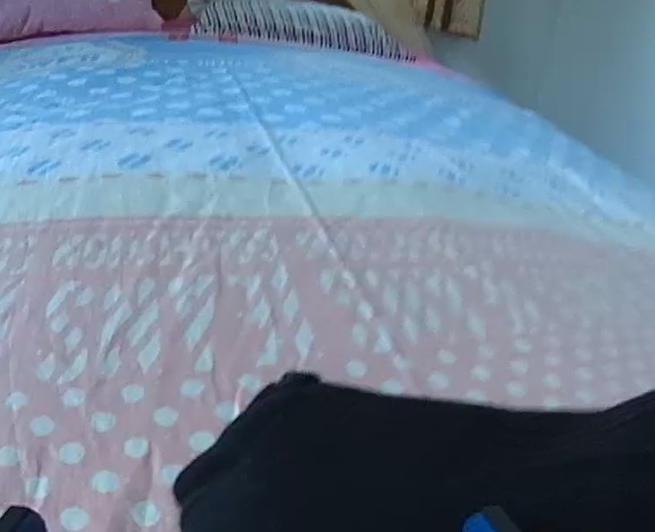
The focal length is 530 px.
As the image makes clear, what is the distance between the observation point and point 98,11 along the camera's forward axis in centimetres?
111.7

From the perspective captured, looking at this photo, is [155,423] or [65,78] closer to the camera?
[155,423]

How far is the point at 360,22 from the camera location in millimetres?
1452

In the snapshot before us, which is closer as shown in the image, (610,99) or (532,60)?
(610,99)

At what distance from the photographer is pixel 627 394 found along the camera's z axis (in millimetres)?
247

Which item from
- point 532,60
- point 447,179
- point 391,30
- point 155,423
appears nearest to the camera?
point 155,423

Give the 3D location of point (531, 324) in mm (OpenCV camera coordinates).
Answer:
(121, 30, 295)

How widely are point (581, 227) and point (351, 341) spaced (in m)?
0.356

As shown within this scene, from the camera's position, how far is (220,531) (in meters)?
0.137

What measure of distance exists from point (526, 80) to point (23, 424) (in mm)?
2374

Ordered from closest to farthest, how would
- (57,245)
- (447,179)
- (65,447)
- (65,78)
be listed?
(65,447)
(57,245)
(447,179)
(65,78)

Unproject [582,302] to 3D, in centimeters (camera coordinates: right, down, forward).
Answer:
(17.6, 1.8, 33.4)

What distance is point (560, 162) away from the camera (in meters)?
0.746

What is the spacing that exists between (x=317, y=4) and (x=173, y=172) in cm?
130.8

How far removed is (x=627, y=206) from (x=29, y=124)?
0.720 meters

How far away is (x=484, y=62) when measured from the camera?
79.93 inches

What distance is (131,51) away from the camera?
93.4cm

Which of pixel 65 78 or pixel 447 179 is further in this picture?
pixel 65 78

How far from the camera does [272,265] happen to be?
11.99 inches

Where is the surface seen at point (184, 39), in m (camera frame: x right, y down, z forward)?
(-0.311, -0.547, 1.141)

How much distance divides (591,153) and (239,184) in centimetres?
81.2

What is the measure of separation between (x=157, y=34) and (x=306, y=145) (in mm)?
857

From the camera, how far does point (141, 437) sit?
18.0 cm
